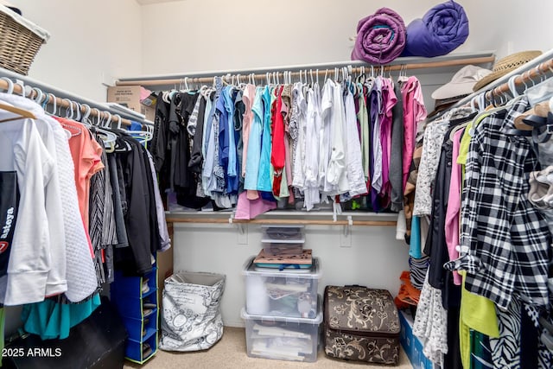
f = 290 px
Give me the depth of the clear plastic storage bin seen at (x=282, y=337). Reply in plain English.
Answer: I'd estimate 173 cm.
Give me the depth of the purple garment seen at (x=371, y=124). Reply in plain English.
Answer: I'd estimate 161 cm.
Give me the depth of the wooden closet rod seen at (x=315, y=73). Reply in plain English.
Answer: I'd estimate 178 cm.
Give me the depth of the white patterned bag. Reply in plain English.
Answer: I'd estimate 181 cm.
